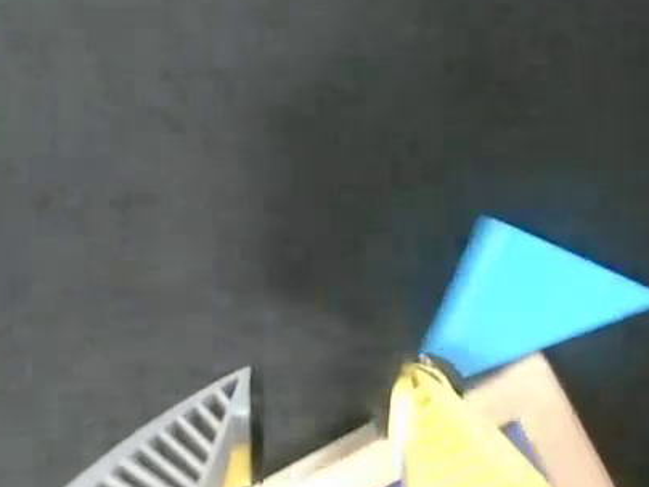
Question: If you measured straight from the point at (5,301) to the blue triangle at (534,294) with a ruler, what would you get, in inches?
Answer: 3.8in.

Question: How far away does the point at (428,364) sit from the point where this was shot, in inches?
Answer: 5.3in.

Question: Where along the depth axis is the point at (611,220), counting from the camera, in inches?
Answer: 5.2in.

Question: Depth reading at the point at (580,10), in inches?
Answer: 4.8in.

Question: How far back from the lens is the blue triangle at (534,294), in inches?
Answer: 5.3in.

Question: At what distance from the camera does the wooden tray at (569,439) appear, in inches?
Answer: 5.4in.

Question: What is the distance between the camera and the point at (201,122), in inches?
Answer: 5.0in.

